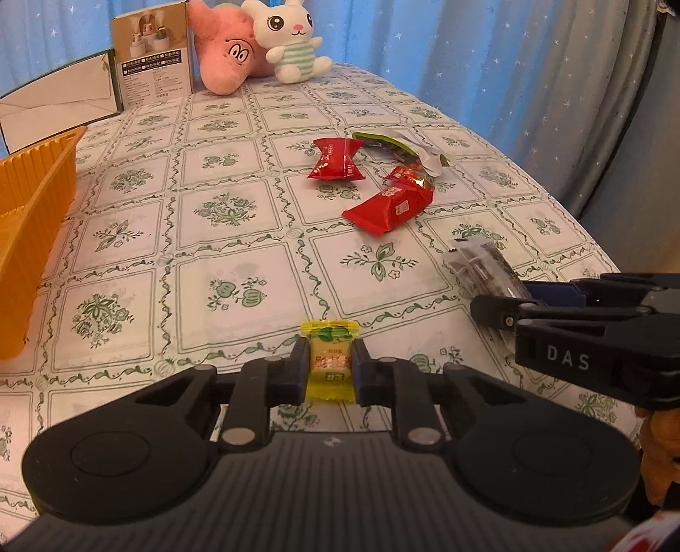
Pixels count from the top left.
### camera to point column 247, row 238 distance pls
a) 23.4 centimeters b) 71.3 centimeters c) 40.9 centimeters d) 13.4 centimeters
a

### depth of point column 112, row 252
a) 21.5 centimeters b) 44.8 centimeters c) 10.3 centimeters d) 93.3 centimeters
a

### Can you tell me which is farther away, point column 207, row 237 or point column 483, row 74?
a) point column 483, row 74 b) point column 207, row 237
a

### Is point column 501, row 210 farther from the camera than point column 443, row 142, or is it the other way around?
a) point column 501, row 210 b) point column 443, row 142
b

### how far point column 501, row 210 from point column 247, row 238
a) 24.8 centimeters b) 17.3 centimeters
a

